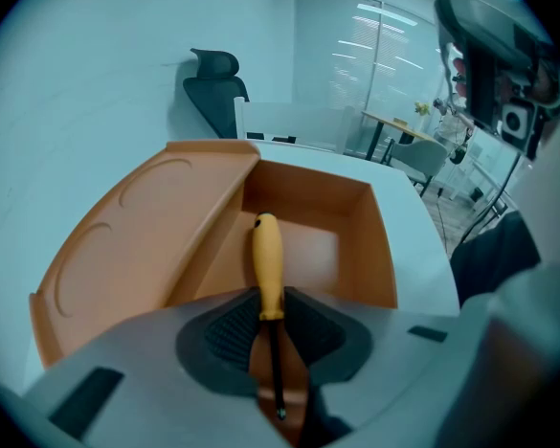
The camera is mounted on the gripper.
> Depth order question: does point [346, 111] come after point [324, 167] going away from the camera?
Yep
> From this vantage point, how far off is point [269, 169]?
14.5 centimetres
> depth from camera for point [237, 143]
13.4 centimetres
